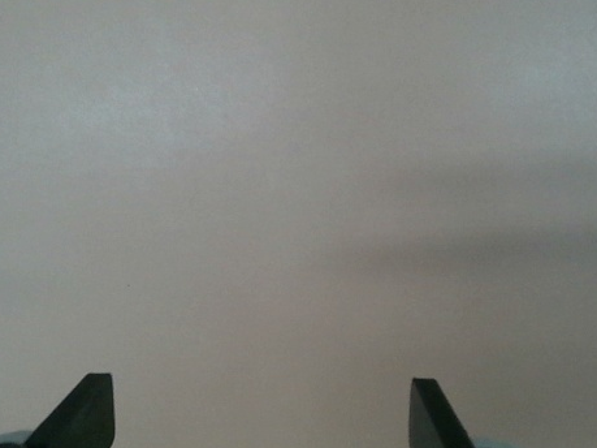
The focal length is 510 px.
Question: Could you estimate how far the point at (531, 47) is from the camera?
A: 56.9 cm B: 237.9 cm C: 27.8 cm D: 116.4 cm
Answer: A

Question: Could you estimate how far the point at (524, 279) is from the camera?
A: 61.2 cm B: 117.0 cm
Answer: A

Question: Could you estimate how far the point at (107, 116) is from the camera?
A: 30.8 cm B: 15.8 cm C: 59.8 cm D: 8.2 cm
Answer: C

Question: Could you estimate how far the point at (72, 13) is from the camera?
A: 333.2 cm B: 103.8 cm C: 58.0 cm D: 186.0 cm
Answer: C

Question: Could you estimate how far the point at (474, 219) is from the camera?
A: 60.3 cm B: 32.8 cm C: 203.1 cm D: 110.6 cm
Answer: A

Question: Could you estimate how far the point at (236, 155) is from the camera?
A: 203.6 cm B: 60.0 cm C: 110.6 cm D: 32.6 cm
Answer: B

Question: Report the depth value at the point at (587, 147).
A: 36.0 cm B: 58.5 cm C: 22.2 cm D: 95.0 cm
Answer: B

